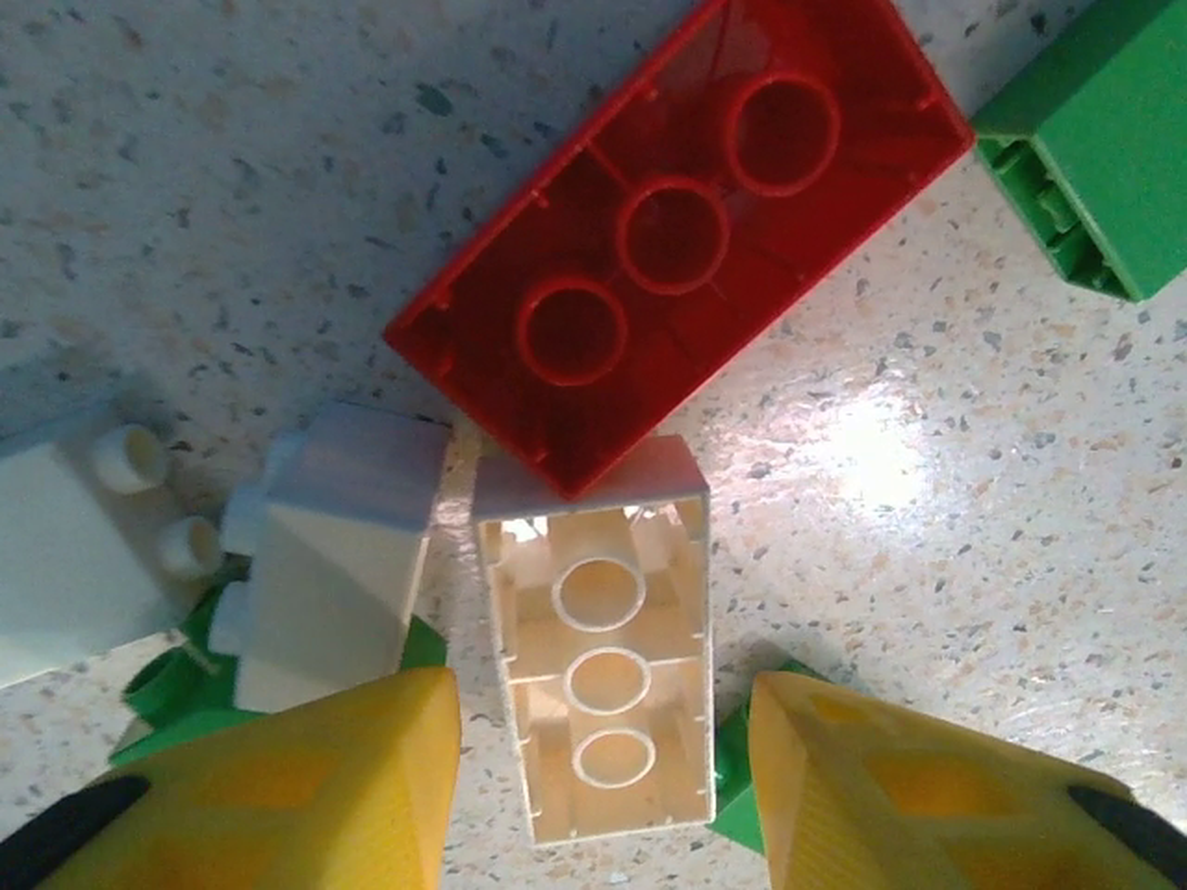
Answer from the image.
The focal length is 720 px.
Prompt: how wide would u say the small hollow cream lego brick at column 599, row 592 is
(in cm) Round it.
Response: 3 centimeters

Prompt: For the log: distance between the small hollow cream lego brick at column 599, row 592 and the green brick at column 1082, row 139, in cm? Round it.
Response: 8 centimeters

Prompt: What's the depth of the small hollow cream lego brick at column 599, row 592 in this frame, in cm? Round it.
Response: 10 centimeters

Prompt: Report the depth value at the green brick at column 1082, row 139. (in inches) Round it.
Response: 3 inches

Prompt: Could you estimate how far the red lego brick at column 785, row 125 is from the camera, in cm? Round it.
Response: 8 centimeters

